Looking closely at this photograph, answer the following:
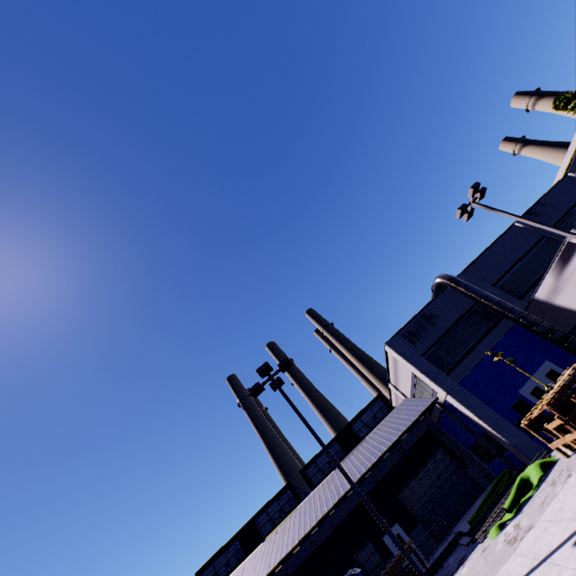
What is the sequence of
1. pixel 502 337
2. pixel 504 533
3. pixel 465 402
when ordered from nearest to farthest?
pixel 504 533
pixel 465 402
pixel 502 337

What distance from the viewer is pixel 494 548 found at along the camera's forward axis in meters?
11.3

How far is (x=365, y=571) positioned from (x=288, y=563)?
5.58 meters

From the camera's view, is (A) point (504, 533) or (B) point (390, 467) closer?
(A) point (504, 533)

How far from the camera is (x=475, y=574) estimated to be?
10.9m

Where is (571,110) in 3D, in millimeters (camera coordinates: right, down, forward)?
(25727, -16105, 26094)

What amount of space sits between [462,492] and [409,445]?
430cm

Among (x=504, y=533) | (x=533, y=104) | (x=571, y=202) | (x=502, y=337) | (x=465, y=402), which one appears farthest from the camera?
(x=533, y=104)

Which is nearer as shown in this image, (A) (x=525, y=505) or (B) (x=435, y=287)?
(A) (x=525, y=505)

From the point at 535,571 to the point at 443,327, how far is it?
15.8 meters

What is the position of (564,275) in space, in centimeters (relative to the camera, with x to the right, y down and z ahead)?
(1550, -68, 1612)

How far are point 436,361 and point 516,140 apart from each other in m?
55.1

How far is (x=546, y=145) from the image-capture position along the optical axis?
4906 cm

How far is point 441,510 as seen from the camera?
20797 millimetres

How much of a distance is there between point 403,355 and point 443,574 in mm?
11632

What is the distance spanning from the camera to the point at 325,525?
22.0 meters

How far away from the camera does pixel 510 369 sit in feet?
60.0

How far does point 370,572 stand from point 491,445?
12.2m

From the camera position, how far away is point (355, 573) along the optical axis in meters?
15.9

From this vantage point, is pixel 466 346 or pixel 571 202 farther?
pixel 571 202

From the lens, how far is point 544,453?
14242mm

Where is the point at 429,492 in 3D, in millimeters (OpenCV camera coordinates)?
(10628, 15352, 21594)

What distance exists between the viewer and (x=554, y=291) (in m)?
17.2
